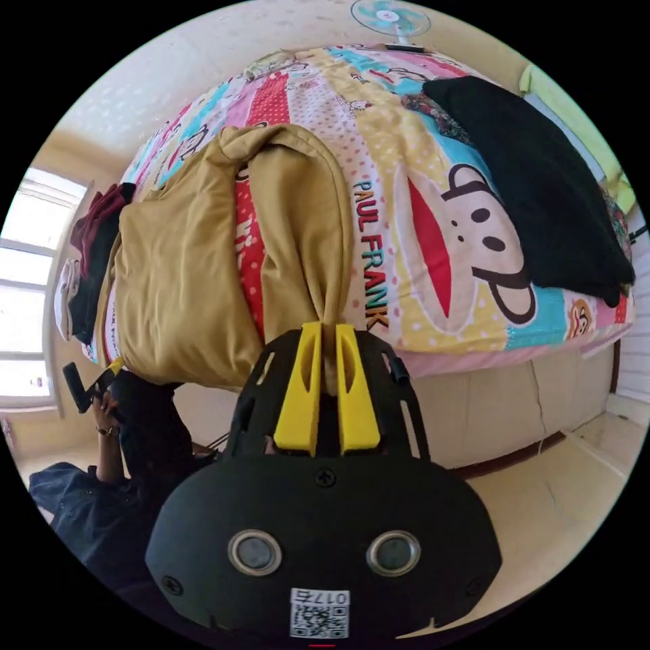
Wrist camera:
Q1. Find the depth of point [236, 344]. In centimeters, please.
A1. 17.8 cm

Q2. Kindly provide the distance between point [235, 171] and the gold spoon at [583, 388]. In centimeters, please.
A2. I can't tell, because I don't see any gold spoon.

